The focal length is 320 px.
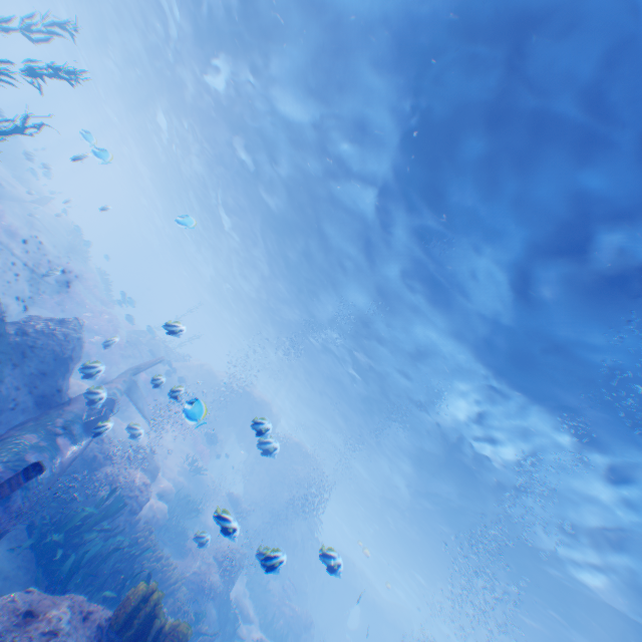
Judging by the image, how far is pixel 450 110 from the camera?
8500mm

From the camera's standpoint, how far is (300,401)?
36656 millimetres

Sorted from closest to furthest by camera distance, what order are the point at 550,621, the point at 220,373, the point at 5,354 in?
the point at 5,354, the point at 550,621, the point at 220,373

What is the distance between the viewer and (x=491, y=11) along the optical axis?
688cm

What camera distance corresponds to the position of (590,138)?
6.64 metres

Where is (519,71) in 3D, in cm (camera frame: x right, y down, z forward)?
(432, -544, 700)

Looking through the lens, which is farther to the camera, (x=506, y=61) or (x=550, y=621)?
(x=550, y=621)

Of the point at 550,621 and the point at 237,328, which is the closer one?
the point at 550,621

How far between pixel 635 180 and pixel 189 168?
28682mm

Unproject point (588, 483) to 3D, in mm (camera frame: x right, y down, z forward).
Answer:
(9128, 5532, 10961)

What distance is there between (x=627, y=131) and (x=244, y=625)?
22707mm

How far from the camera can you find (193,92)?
19578mm

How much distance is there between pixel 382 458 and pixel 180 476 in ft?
48.5

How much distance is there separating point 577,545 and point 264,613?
16.1 meters

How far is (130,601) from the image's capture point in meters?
4.95

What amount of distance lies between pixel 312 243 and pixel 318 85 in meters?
7.19

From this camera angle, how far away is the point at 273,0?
11.3 m

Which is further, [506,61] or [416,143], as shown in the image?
[416,143]

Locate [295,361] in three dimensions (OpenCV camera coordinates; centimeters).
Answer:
(-243, 386, 3052)

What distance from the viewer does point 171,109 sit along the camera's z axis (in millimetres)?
23703

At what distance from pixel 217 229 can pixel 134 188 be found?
3411 cm

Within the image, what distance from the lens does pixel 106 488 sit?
8.80 m

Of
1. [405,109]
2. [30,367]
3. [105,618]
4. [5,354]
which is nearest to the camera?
[105,618]
